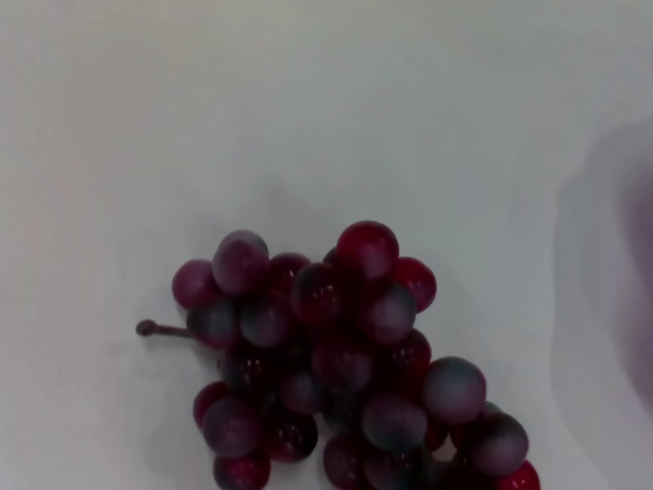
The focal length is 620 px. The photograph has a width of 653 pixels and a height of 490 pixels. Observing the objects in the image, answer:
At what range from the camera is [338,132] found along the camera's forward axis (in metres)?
0.271

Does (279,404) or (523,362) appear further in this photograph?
(523,362)

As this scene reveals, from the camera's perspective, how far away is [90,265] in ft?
0.798

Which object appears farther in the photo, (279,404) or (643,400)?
(643,400)

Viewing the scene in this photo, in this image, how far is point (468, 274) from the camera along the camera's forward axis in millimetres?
261

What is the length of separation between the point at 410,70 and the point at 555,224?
0.307ft

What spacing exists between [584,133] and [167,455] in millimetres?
224

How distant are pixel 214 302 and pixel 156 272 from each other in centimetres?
4.8

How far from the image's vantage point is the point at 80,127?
0.845 feet

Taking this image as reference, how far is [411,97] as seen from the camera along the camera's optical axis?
0.916 ft

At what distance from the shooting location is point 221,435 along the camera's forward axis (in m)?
0.196

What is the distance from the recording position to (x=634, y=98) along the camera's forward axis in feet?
0.960

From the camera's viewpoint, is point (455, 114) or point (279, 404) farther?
point (455, 114)

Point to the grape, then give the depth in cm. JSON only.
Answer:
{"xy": [336, 356], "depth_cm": 18.1}

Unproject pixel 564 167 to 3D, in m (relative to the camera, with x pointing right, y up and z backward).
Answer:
(0.109, 0.036, -0.279)

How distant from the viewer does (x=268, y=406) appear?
204 millimetres

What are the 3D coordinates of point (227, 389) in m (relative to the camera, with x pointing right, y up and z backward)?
(-0.031, -0.048, -0.211)

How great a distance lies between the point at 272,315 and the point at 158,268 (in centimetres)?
7.0
